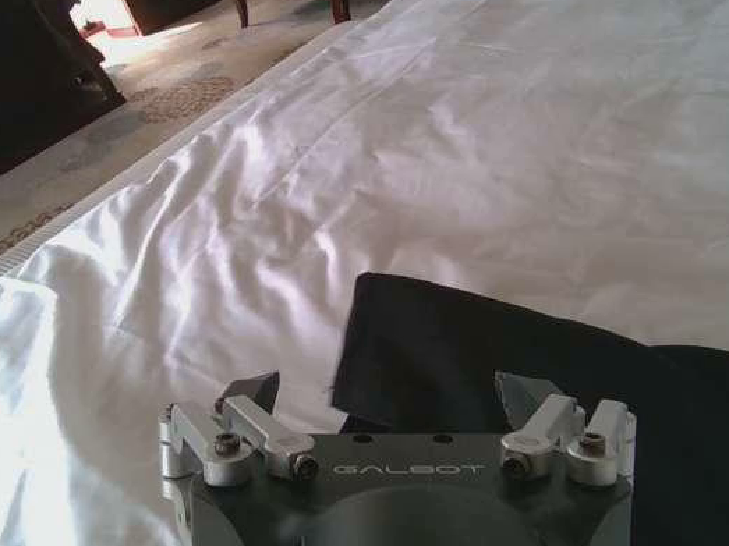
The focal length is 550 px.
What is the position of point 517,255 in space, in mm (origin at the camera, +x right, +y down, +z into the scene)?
(139, -16, 495)

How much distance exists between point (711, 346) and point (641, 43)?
50.3 cm

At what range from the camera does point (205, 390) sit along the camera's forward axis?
0.459m

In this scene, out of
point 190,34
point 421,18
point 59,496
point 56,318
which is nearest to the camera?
point 59,496

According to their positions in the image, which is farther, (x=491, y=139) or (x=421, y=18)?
(x=421, y=18)

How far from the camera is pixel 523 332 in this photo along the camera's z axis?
402 millimetres

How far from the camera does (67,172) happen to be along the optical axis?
2.861m

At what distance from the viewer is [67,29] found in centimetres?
324.5

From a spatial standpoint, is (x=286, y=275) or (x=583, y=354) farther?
(x=286, y=275)

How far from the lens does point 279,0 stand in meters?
4.359

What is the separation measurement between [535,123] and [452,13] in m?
0.460

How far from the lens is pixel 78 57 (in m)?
3.358

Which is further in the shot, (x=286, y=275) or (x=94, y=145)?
(x=94, y=145)

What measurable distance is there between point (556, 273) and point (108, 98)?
373.1 centimetres

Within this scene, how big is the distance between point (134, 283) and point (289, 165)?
0.791 feet

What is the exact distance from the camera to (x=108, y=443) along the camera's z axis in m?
0.439

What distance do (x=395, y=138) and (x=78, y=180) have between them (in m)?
2.556

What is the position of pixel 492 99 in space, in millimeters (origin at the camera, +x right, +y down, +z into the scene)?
(166, -225, 699)

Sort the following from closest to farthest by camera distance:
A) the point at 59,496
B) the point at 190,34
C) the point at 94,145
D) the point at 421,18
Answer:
the point at 59,496 → the point at 421,18 → the point at 94,145 → the point at 190,34

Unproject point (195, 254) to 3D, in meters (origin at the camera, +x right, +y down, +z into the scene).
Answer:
(-0.185, -0.021, 0.597)

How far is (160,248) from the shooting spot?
623 mm

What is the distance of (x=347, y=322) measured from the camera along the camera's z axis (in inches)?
18.21

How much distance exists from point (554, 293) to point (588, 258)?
5.4 centimetres
